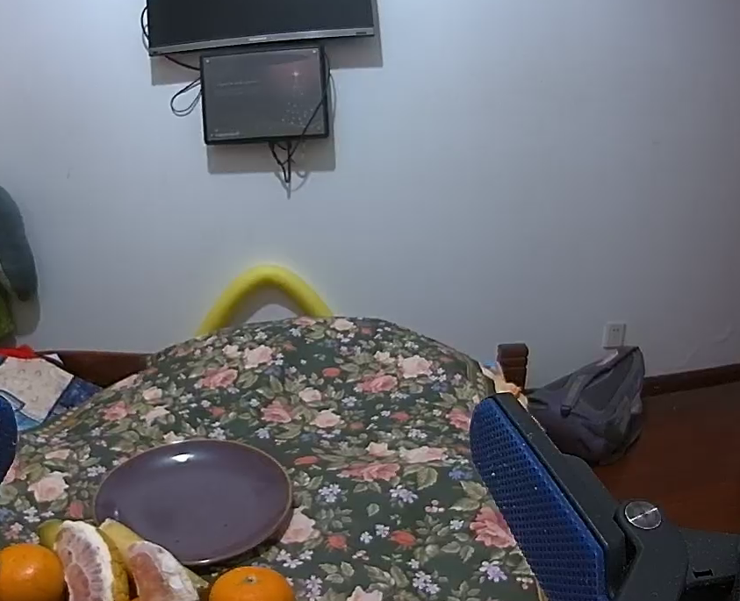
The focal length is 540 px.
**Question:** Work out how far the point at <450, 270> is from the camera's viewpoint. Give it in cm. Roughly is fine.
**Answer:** about 180 cm

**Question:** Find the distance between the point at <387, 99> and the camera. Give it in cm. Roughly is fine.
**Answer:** about 164 cm

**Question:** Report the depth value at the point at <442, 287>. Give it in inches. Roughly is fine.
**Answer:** about 71 in

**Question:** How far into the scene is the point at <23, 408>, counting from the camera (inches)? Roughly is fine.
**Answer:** about 40 in

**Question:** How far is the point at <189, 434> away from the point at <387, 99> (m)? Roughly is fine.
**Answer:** about 1.29 m

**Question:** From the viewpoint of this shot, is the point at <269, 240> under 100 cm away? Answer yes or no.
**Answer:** no

